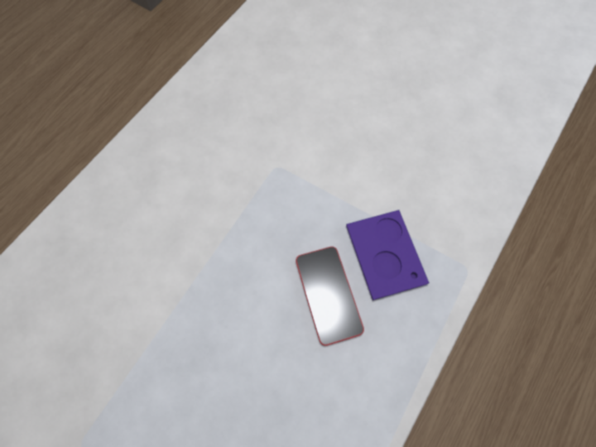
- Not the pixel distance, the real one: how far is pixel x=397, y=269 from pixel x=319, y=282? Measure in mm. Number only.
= 127
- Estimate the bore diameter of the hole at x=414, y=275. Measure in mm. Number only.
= 11
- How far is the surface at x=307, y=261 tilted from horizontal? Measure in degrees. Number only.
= 0
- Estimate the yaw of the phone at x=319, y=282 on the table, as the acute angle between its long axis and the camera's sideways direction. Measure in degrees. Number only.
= 74
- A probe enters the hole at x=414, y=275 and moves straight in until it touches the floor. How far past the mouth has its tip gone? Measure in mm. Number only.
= 10
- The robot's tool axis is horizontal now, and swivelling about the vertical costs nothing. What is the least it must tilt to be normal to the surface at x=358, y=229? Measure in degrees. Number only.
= 90
